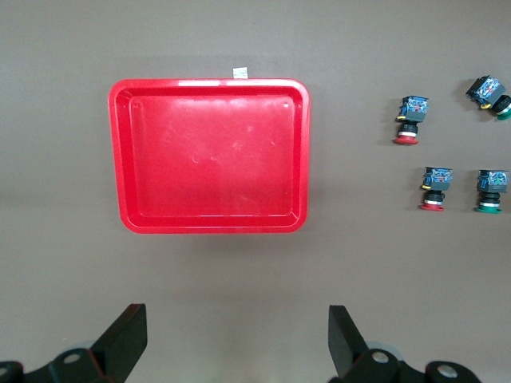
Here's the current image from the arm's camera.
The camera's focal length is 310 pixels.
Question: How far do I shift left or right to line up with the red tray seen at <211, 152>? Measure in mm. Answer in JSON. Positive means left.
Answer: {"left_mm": 72}

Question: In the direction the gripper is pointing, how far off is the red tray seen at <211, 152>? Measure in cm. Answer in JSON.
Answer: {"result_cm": 39.9}

